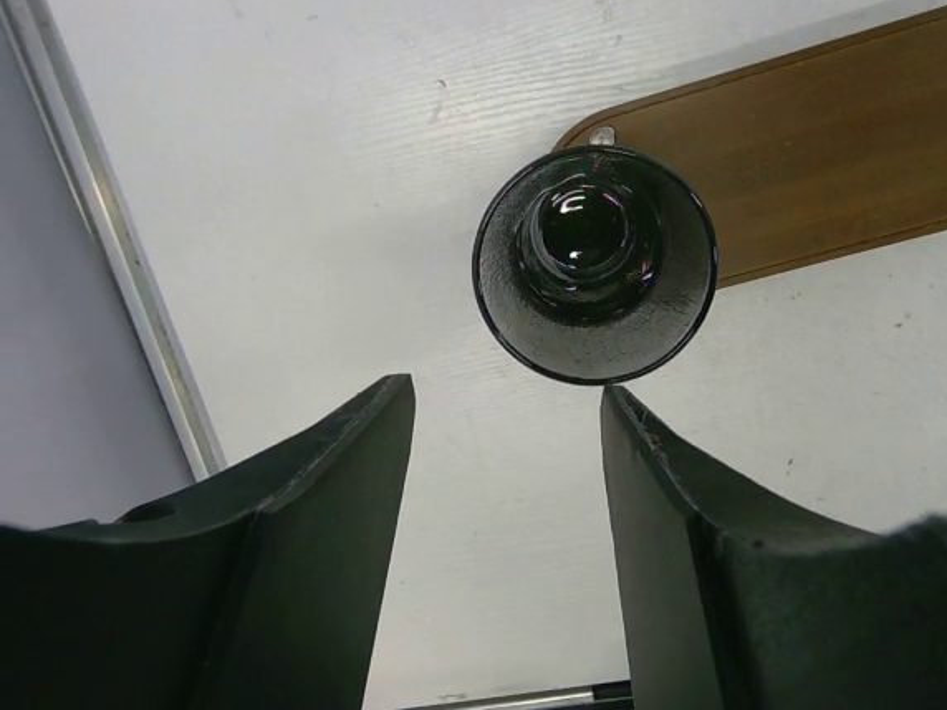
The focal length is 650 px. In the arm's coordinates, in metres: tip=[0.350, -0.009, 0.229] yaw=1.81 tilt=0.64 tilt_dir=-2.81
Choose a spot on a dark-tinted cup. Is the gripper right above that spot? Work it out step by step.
Dark-tinted cup: pixel (593, 270)
Going straight down, the gripper lands at: (541, 282)
Error right in the picture ~ 0.023 m
Error up in the picture ~ -0.002 m
Picture right, in the arm's axes = (cos(yaw), sin(yaw)) = (cos(1.81), sin(1.81)) = (-0.237, 0.972)
Picture up, in the arm's axes = (-sin(yaw), cos(yaw)) = (-0.972, -0.237)
Move = error right * picture right + error up * picture up = 0.023 * (-0.237, 0.972) + (-0.002) * (-0.972, -0.237) = (-0.004, 0.023) m
Target = tip + move = (0.350, -0.009) + (-0.004, 0.023) = (0.346, 0.014) m
Distance to move = sqrt((-0.004)**2 + 0.023**2) = 0.023 m
Lined up (within 0.02 m)? 0.023 >= 0.02, so no
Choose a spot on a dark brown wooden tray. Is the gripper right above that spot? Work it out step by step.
Dark brown wooden tray: pixel (906, 129)
Going straight down, the gripper lands at: (541, 282)
Error right in the picture ~ 0.167 m
Error up in the picture ~ 0.066 m
Picture right, in the arm's axes = (cos(yaw), sin(yaw)) = (cos(1.81), sin(1.81)) = (-0.237, 0.972)
Picture up, in the arm's axes = (-sin(yaw), cos(yaw)) = (-0.972, -0.237)
Move = error right * picture right + error up * picture up = 0.167 * (-0.237, 0.972) + 0.066 * (-0.972, -0.237) = (-0.104, 0.147) m
Target = tip + move = (0.350, -0.009) + (-0.104, 0.147) = (0.246, 0.138) m
Distance to move = sqrt((-0.104)**2 + 0.147**2) = 0.180 m
Lined up (within 0.02 m)? 0.180 >= 0.02, so no
